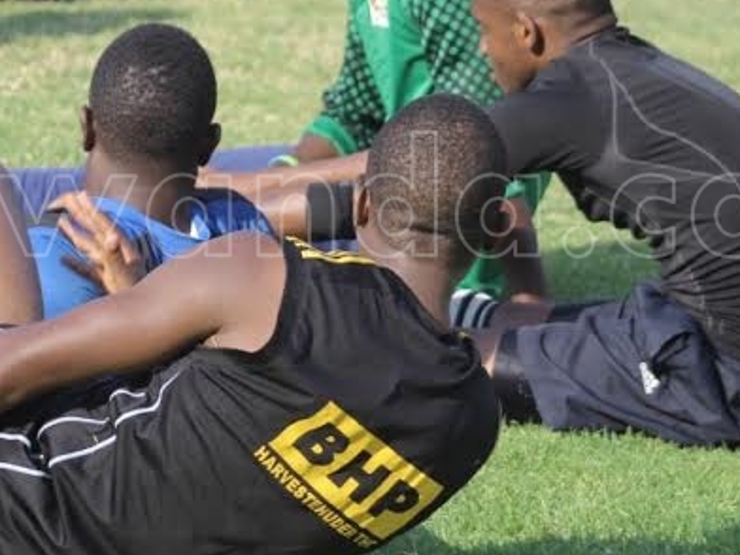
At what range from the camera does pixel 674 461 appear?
12223 millimetres

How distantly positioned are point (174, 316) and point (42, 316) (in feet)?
4.28

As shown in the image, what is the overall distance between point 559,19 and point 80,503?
4377 millimetres

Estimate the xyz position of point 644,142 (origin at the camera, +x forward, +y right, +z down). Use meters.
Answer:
(12.68, 0.78, -0.38)

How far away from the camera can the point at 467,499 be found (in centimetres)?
1122

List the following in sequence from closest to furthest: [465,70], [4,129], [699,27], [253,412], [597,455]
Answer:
[253,412]
[597,455]
[465,70]
[4,129]
[699,27]

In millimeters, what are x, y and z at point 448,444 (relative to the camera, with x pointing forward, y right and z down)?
(8677, 153, 326)

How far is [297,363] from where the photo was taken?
8.41 meters

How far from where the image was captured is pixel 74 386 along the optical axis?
9312 millimetres

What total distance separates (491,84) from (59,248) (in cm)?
482

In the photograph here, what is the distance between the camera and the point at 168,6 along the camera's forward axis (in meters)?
25.6

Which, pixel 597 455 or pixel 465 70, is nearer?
pixel 597 455

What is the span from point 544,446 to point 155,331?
4025 mm

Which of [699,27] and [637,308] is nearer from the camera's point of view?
[637,308]

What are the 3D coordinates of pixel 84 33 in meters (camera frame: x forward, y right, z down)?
(23.68, -1.53, -1.31)

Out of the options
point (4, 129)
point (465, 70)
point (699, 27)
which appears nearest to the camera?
point (465, 70)

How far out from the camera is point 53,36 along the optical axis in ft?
76.7

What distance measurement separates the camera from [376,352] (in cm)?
851

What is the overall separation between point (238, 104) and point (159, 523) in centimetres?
1240

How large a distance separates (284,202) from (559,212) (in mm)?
4584

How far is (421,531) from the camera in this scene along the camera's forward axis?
35.2 feet

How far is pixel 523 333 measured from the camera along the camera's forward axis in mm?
13138

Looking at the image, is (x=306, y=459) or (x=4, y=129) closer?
(x=306, y=459)
